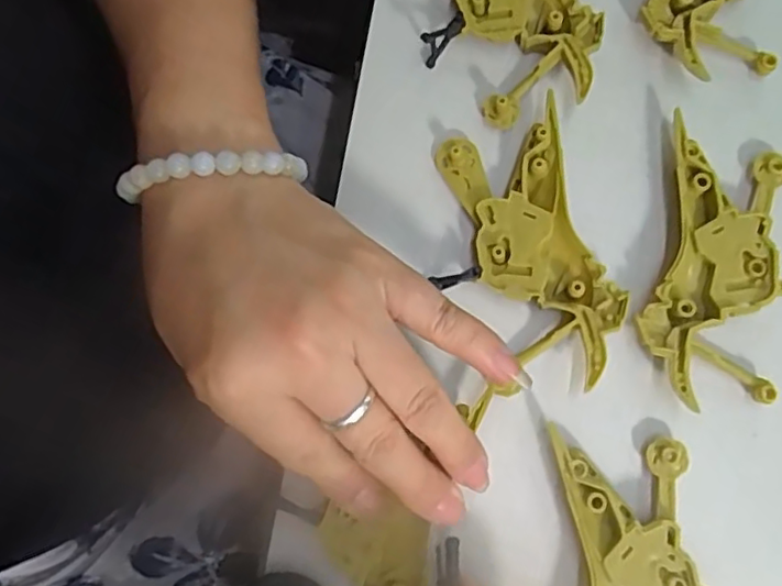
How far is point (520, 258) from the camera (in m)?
0.241
